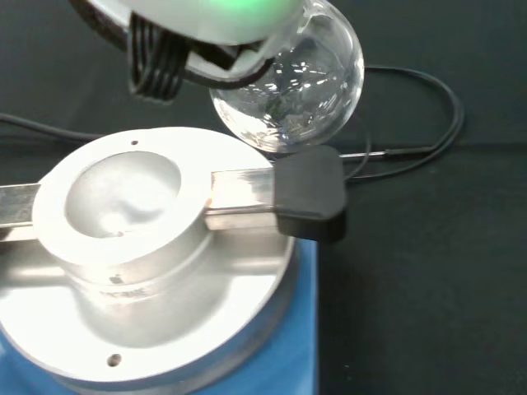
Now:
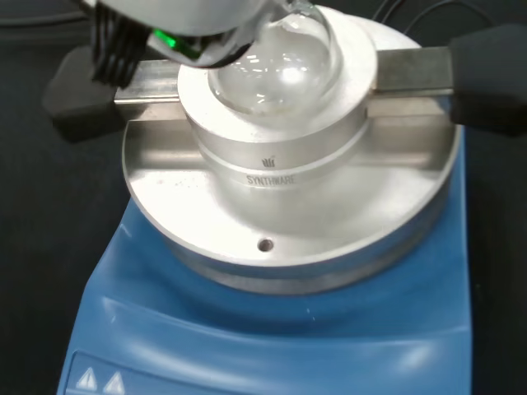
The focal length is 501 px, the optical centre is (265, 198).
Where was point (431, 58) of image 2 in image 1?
[259, 178]
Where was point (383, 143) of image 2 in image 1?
[229, 250]
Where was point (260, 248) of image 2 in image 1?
[109, 364]
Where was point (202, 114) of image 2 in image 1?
[54, 239]
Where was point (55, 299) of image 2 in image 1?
out of view
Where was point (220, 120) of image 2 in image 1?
[69, 244]
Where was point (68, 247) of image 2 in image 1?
out of view
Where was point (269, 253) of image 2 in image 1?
[117, 368]
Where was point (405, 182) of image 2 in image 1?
[246, 286]
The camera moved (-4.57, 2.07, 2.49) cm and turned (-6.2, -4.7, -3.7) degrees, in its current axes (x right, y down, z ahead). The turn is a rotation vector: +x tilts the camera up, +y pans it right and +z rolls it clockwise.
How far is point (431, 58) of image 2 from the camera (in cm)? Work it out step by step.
In image 1: (259, 178)
Lens distortion: small
Without the rotation = (259, 178) rotated by (6.2, 4.7, 3.7) degrees = (303, 124)
Shift in x = 303 − 431 = -128 px
Pixels from centre = 303 − 265 = 38 px
Depth = (focal length × move right − pixels from centre × move ahead) ÷ shift = (501 × (-4.57) − 38 × 2.49) ÷ (-128) = (-2289.57 − 94.62) ÷ (-128) = -2384.19 ÷ (-128) = 18.6 cm
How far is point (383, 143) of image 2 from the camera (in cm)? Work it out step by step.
In image 1: (229, 250)
Lens distortion: small
Without the rotation = (229, 250) rotated by (6.2, 4.7, 3.7) degrees = (269, 194)
Shift in x = 269 − 383 = -114 px
Pixels from centre = 269 − 265 = 4 px
Depth = (focal length × move right − pixels from centre × move ahead) ÷ shift = (501 × (-4.57) − 4 × 2.49) ÷ (-114) = (-2289.57 − 9.96) ÷ (-114) = -2299.53 ÷ (-114) = 20.2 cm
